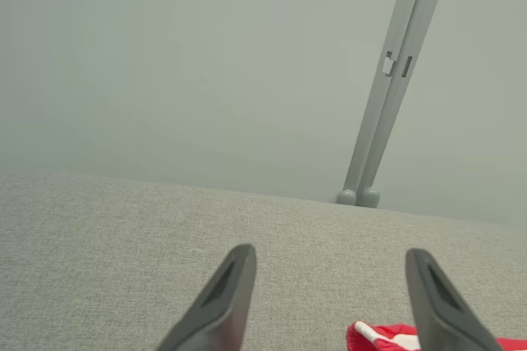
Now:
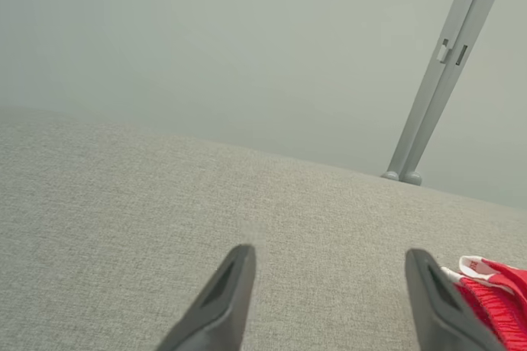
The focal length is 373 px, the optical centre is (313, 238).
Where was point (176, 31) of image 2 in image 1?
[101, 60]
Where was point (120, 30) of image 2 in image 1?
[38, 62]
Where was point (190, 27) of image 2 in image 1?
[116, 55]
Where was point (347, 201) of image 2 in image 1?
[294, 239]
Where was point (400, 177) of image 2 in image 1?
[357, 195]
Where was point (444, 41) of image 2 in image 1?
[388, 53]
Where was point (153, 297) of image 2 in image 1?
out of view
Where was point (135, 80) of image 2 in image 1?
[61, 114]
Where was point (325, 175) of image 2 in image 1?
[269, 210]
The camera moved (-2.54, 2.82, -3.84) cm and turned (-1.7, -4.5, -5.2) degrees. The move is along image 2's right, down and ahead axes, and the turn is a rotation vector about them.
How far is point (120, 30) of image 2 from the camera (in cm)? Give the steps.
In image 1: (38, 62)
Lens distortion: too large to triangulate
Depth ≈ 59.9 cm
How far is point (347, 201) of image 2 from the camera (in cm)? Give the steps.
In image 1: (294, 239)
Lens distortion: small
Without the rotation = (294, 239) rotated by (1.7, 4.5, 5.2) degrees = (324, 228)
Shift in y = 228 − 201 = 27 px
Pixels from centre = 228 − 238 = -10 px
Depth = (focal length × move down − pixels from centre × move ahead) / shift = (373 × 2.82 − (-10) × (-3.84)) / 27 = (1051.86 − 38.4) / 27 = 1013.46 / 27 = 37.5 cm
